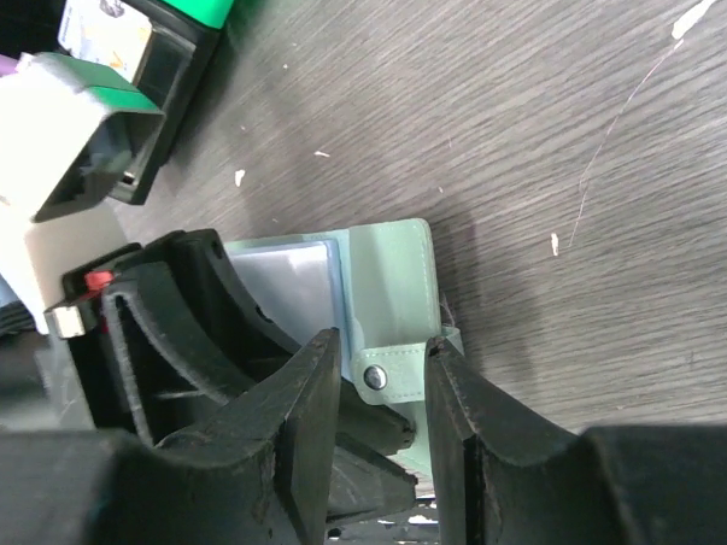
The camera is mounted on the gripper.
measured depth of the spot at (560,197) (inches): 7.5
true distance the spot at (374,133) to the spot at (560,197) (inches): 3.6
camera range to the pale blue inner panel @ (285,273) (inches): 8.4
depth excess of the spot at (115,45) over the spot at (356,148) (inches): 3.3
